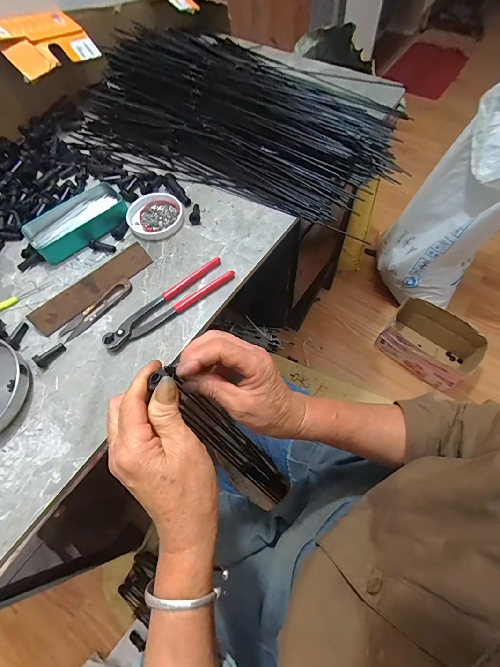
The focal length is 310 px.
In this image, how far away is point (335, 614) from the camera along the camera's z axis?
8.72 inches

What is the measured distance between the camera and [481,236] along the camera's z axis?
0.968m

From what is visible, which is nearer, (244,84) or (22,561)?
(244,84)

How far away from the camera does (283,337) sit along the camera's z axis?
50.29 inches

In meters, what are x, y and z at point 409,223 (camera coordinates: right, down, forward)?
(0.582, -0.400, 1.121)

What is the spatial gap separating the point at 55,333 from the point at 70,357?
0.164 feet

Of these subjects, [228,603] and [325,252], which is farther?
[325,252]

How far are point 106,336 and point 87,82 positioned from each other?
2.018ft

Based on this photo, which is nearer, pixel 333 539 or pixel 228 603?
pixel 333 539

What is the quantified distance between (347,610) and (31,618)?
115.7 cm

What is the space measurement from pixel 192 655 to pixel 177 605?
30 mm

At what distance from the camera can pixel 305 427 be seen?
0.300 meters

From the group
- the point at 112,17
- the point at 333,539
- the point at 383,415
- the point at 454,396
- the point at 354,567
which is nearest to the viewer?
the point at 354,567

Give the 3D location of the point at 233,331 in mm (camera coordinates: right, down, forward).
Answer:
(-66, -8, 1237)

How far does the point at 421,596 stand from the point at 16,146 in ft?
2.890

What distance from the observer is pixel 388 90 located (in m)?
0.620

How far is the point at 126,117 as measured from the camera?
620 mm

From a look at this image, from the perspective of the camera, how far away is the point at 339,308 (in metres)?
1.337

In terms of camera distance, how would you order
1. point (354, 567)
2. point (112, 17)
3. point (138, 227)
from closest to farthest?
1. point (354, 567)
2. point (138, 227)
3. point (112, 17)

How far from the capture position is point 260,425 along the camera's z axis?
280 millimetres

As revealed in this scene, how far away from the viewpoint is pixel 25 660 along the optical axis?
87.7 centimetres

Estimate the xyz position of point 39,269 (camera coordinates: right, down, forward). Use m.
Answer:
(-0.332, -0.101, 0.497)

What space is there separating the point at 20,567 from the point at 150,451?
1093 mm
